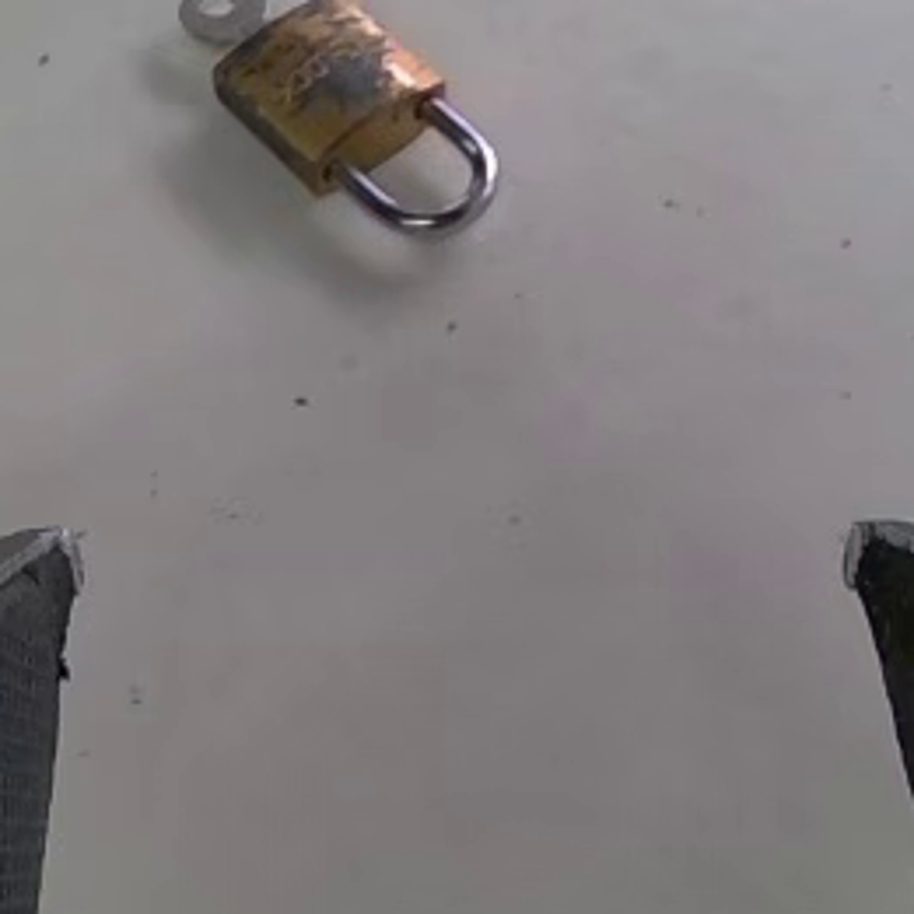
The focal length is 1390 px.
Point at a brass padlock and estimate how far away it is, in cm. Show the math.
Position in the image: (337, 82)
Opposite edges: (279, 160), (398, 41)
Size in pixels = √((398 - 279)² + (160 - 41)²) = 168 px
True size ≈ 2.1 cm
Distance from the camera = focal length · true size / size in pixels = 1390 · 2.1 / 168 = 17.4 cm
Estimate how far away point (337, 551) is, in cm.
15.0
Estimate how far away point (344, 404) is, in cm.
16.1
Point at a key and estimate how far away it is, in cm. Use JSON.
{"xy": [211, 12], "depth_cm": 19.2}
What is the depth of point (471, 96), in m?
0.184
